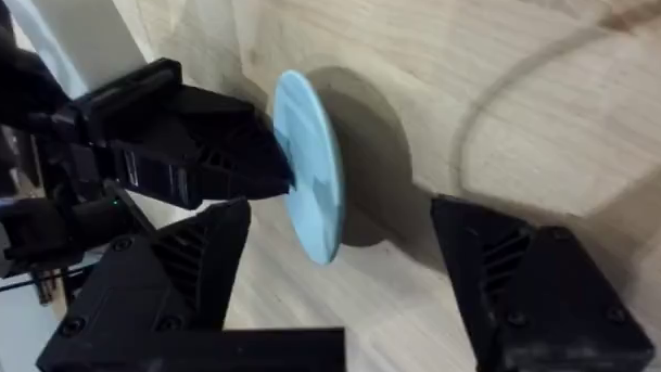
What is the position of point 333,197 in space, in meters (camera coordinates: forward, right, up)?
(0.186, 0.002, -0.006)

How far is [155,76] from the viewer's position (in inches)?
10.65

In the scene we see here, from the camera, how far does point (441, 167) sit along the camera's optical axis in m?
0.198

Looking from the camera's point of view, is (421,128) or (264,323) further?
(264,323)

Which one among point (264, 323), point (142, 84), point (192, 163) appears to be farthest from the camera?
point (264, 323)

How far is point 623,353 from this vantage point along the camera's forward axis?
0.103 metres

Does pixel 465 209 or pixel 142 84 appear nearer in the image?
pixel 465 209

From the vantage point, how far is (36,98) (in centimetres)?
25.9

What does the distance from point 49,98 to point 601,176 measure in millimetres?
311

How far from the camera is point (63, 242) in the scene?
1.598 ft

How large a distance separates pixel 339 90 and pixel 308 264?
0.449ft

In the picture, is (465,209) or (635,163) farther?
(465,209)

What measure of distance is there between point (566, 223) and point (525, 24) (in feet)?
0.272

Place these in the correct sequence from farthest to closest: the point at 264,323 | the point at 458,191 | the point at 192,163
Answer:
the point at 264,323, the point at 192,163, the point at 458,191

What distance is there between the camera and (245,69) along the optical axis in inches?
11.55

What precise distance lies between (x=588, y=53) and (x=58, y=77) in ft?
0.901

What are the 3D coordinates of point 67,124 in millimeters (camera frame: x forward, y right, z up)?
(223, -146, 35)

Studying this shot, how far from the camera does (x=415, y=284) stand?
0.232 metres

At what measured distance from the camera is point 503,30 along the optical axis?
0.160 metres

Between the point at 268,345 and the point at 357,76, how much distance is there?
159mm

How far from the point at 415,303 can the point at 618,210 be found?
122mm

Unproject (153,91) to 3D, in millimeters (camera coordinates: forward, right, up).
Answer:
(258, -114, 61)

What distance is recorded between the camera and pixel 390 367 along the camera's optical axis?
0.879ft
